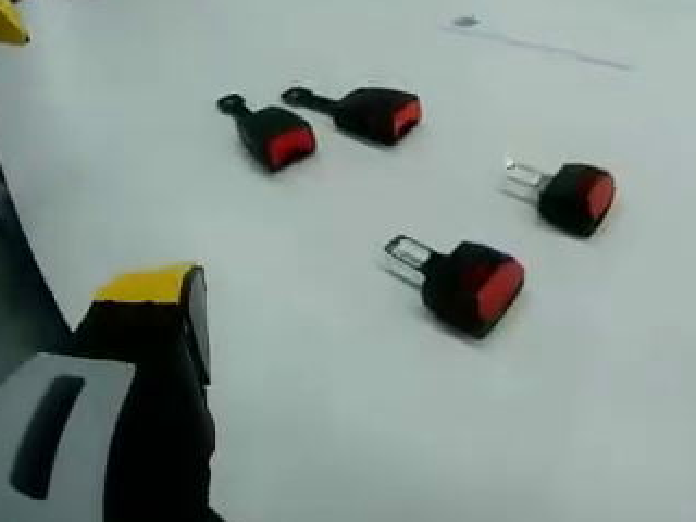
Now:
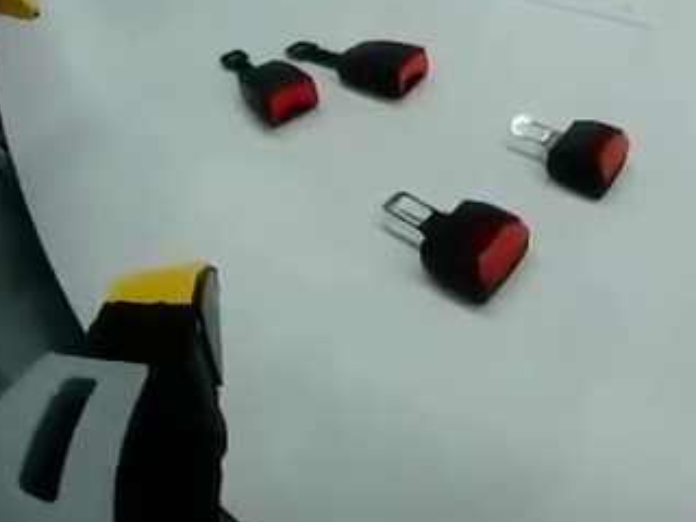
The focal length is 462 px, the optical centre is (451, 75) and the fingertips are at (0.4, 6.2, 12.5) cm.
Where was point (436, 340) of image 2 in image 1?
[433, 377]
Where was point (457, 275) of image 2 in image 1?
[456, 312]
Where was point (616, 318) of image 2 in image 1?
[609, 349]
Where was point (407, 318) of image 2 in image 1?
[405, 357]
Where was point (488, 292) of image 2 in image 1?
[486, 328]
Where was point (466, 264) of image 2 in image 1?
[464, 301]
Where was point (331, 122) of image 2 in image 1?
[328, 168]
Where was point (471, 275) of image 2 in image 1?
[470, 312]
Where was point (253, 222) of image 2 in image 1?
[254, 264]
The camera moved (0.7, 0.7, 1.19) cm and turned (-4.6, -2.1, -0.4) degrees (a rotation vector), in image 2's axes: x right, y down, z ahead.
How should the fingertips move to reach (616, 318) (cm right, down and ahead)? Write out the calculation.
Match in image 1: (609, 349)
Lens distortion: too large to triangulate
Estimated depth: about 21.4 cm
Right of the camera: about 9.0 cm
Down from the camera: about 13.2 cm
From the fingertips = (right, down, depth) - fingertips = (9.0, 13.2, 21.4) - (0.4, 6.2, 12.5) = (8.6, 7.0, 8.9) cm
Would the fingertips close on that exact spot? no
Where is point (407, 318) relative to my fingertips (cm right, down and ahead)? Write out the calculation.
Match in image 1: (405, 357)
Lens distortion: too large to triangulate
Estimated depth: about 22.1 cm
Right of the camera: about -2.3 cm
Down from the camera: about 13.0 cm
From the fingertips = (right, down, depth) - fingertips = (-2.3, 13.0, 22.1) - (0.4, 6.2, 12.5) = (-2.7, 6.8, 9.6) cm
Would the fingertips close on that exact spot? no
